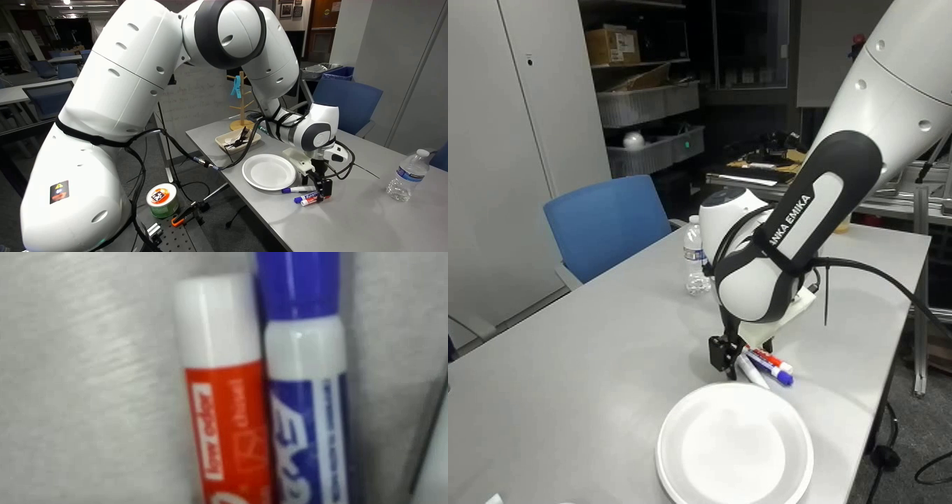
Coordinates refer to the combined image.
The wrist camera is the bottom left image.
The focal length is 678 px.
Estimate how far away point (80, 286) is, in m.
0.16
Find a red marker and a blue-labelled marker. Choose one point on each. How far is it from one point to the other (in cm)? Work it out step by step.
Red marker: at (232, 486), depth ≈ 14.7 cm
Blue-labelled marker: at (309, 486), depth ≈ 14.5 cm
Difference in the image plane ≈ 1.7 cm
Depth difference = 14.7 − 14.5 = 0.2 cm
Total distance = √(difference in the image plane² + depth difference²) = √(1.7² + 0.2²) = 1.7 cm
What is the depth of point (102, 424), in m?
0.17
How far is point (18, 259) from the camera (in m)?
0.16
